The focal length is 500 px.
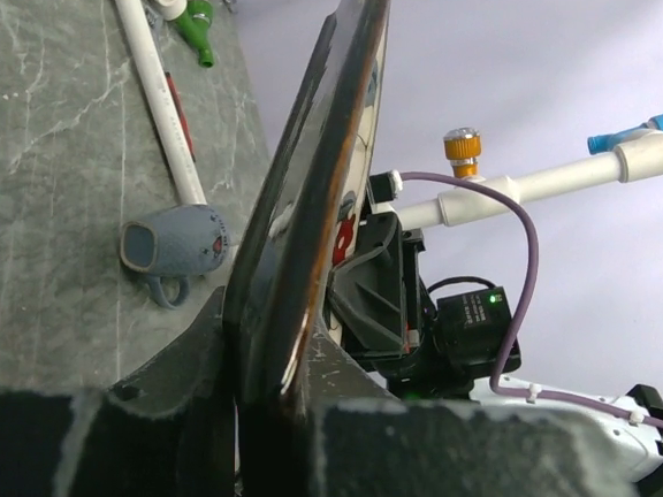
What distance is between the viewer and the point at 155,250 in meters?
0.397

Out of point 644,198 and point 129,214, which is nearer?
point 129,214

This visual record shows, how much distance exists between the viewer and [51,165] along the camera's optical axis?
369 millimetres

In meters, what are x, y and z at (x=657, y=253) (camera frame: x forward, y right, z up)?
(0.748, 0.465, -0.007)

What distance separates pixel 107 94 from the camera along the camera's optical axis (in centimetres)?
45.9

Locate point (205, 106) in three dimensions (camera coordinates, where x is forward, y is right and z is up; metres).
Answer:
(0.660, -0.172, 0.193)

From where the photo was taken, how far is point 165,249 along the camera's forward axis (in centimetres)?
40.2

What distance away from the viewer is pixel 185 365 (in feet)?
0.284

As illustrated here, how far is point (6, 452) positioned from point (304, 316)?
0.177 feet

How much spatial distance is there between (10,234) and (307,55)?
65.1 centimetres

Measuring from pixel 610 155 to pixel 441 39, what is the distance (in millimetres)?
445

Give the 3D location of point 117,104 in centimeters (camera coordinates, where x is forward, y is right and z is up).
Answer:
(47.2, -21.1, 14.3)

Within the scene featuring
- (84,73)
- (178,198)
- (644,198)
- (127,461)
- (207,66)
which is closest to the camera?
(127,461)

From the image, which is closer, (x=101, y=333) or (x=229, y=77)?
(x=101, y=333)

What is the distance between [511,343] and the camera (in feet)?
1.261

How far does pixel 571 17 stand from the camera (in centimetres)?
75.1

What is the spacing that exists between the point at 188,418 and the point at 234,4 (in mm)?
937

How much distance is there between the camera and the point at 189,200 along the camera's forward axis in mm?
519

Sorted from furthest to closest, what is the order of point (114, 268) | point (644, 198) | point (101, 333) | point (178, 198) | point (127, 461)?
point (644, 198) > point (178, 198) > point (114, 268) > point (101, 333) > point (127, 461)

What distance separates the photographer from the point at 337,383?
0.267 feet

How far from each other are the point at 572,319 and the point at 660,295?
12.0cm

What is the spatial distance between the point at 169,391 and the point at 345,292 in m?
0.209
